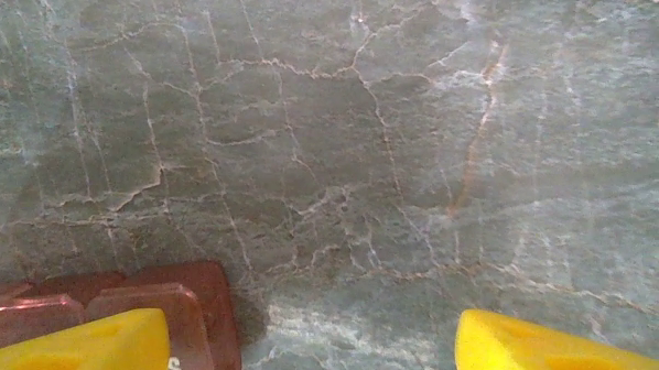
Determine the left-right offset of the box located at (191, 333) from the fingertips.
27 millimetres to the left

Gripper-frame vertical error to the box located at (191, 333)?
3 millimetres down

